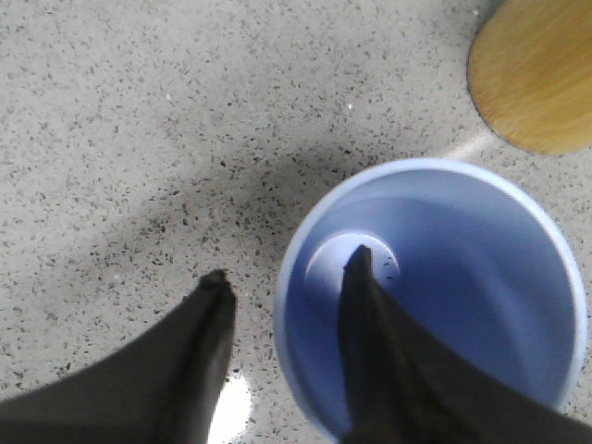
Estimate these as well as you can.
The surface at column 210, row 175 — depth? 21.9 cm
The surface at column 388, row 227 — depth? 19.1 cm
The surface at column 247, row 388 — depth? 20.9 cm
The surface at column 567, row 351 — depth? 11.0 cm
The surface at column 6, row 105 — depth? 21.9 cm
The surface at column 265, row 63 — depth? 22.6 cm
